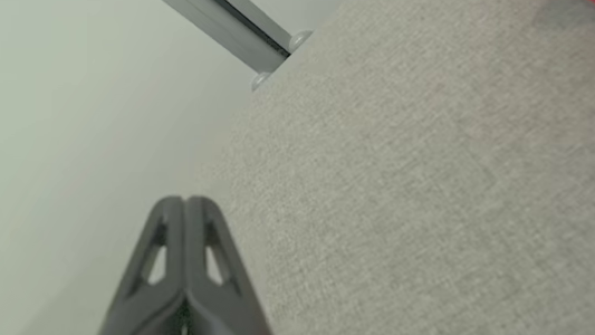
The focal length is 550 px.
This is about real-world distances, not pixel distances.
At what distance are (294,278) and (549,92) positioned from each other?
0.125 meters

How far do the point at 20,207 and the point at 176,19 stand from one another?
0.397 meters

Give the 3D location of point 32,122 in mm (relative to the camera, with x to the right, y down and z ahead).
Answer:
(-367, -65, 716)

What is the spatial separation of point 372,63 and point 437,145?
0.296 feet

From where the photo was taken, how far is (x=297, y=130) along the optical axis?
1.083 feet

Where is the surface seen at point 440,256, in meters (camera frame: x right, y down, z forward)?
(0.050, 0.031, 0.206)

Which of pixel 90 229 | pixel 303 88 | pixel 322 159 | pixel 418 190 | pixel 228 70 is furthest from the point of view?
pixel 90 229

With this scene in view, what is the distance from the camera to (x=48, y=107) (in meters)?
0.709

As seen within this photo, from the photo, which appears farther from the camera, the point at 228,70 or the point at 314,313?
the point at 228,70

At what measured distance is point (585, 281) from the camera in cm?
17.0

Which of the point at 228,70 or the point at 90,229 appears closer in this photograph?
the point at 228,70

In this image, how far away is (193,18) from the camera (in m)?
0.678

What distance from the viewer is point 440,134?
0.241 metres

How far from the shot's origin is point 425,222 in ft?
0.720

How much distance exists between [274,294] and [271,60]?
518 mm

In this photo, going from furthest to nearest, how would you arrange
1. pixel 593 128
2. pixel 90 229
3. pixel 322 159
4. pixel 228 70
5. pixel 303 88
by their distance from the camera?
1. pixel 90 229
2. pixel 228 70
3. pixel 303 88
4. pixel 322 159
5. pixel 593 128

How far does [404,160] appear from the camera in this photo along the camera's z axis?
0.810ft

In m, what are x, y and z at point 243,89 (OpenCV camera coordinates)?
(-0.074, -0.106, 0.748)

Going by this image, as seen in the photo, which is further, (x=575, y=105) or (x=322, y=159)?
(x=322, y=159)

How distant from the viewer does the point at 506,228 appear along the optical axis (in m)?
0.195

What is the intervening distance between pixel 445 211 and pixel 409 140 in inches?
1.83

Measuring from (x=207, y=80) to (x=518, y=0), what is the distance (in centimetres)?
52.5

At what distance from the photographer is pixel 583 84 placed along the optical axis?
0.207m
